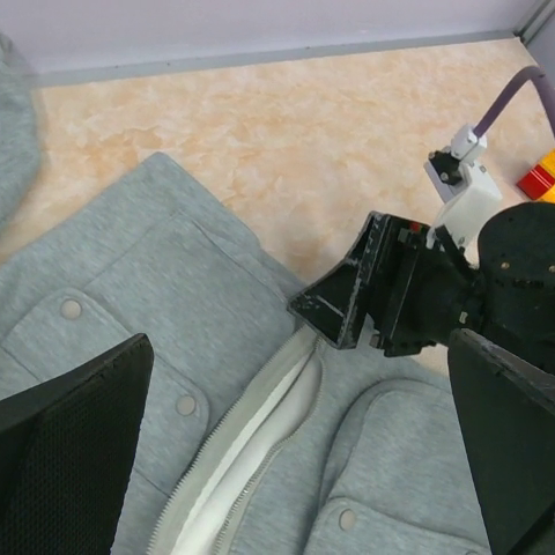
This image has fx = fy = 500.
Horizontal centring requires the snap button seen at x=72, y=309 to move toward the right.
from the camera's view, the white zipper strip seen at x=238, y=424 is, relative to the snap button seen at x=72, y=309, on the right.
